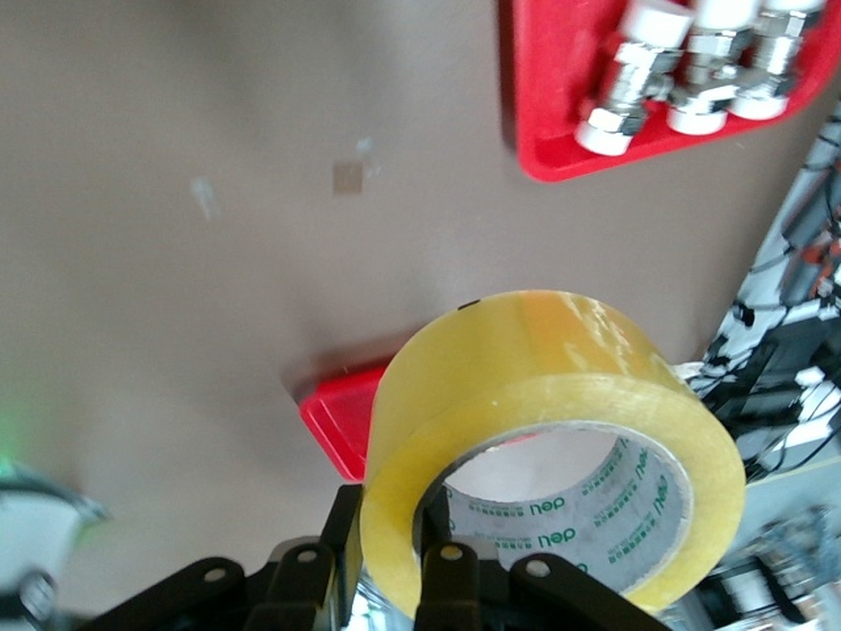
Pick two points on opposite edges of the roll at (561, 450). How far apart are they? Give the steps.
Physical span ~ 9.9 cm
Opposite edges: (368, 455), (734, 447)
Span in the image = sqrt((734 - 368)**2 + (455 - 447)**2) = 366 px
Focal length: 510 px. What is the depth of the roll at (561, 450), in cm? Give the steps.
Depth = focal length * physical span / span in the image = 510 * 9.9 / 366 = 13.8 cm
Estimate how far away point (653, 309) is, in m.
0.667
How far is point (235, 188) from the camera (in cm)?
40.0
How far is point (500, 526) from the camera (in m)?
0.194
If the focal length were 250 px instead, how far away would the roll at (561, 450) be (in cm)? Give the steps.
Depth = focal length * physical span / span in the image = 250 * 9.9 / 366 = 6.8 cm
